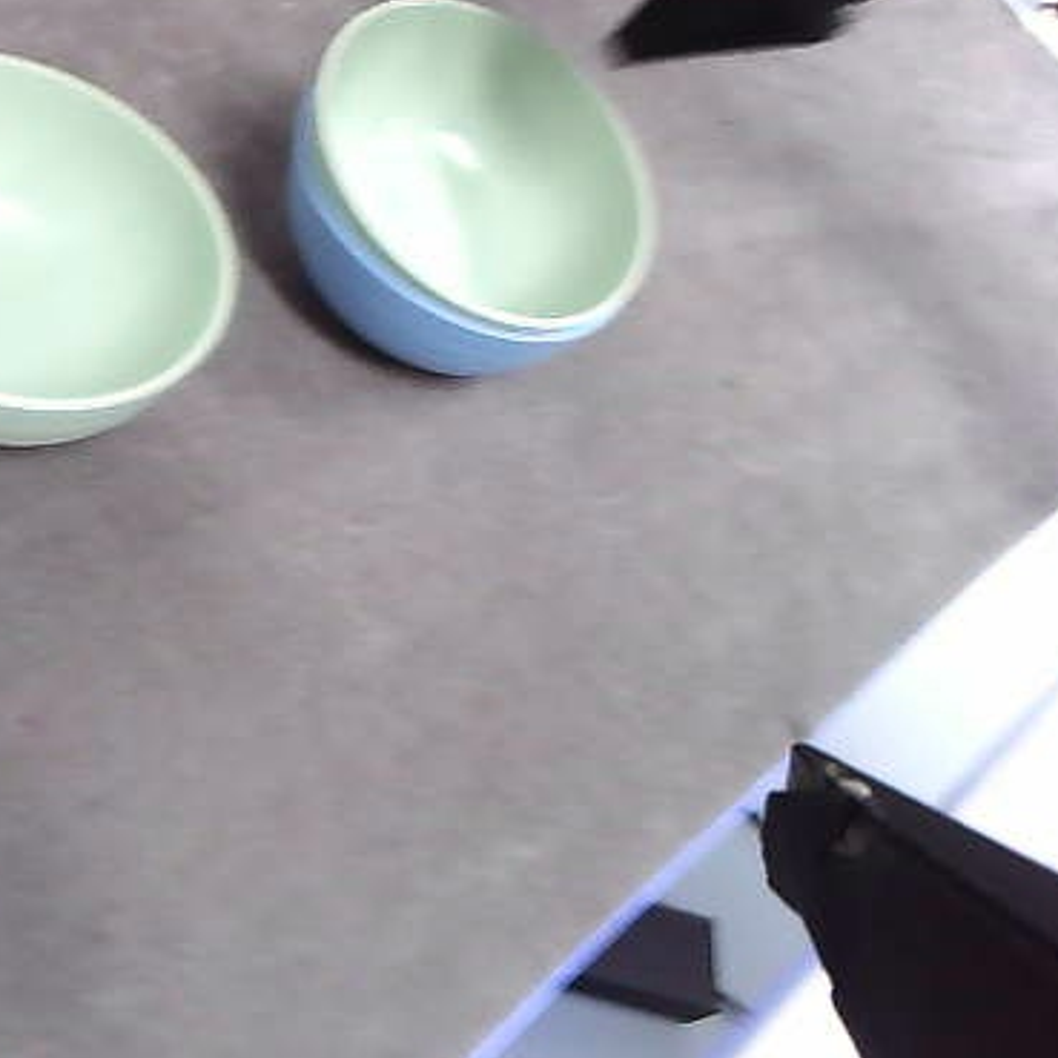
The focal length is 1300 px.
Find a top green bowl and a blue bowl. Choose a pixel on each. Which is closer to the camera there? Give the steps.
Top green bowl: pixel (477, 159), depth ~ 54.2 cm
Blue bowl: pixel (399, 316), depth ~ 45.7 cm
Comparison: 45.7 < 54.2
Answer: blue bowl
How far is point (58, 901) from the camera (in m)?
0.346
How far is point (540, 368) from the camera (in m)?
0.534
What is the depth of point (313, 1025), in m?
0.356
